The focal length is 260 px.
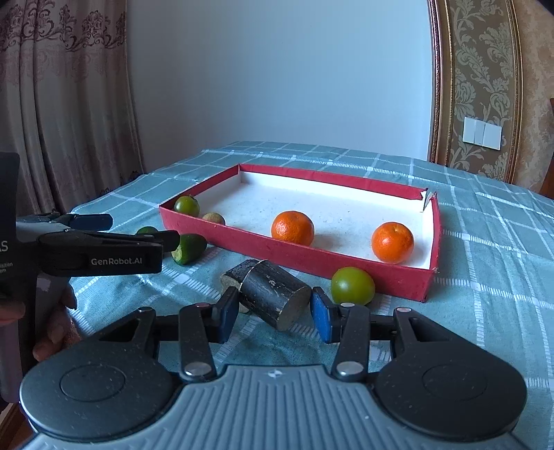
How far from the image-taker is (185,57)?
0.815m

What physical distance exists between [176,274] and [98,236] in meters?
0.098

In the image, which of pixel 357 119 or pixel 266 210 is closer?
pixel 266 210

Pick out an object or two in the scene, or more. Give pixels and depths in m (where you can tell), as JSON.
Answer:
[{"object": "patterned curtain", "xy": [66, 104]}, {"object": "small brownish fruit", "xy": [214, 218]}, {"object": "green round fruit", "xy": [186, 206], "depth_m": 0.306}, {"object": "shallow red box", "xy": [294, 256], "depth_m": 0.222}]

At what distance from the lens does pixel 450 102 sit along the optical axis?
60.5 centimetres

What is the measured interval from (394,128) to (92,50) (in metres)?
1.200

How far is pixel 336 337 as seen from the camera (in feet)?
0.299

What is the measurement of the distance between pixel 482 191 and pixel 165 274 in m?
0.562

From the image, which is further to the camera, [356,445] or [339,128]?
[339,128]

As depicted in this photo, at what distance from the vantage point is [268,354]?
0.160m

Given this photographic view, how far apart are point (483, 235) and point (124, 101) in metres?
1.274

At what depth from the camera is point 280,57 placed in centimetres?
75.5

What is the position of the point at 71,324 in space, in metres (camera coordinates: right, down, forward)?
(-0.162, 0.074, 0.149)

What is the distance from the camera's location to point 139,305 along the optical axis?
7.81 inches

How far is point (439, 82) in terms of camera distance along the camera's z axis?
1.912ft

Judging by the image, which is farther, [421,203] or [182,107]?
[182,107]

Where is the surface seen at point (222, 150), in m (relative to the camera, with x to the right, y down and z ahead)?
(-0.139, -0.218, 0.672)

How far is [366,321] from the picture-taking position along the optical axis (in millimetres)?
80
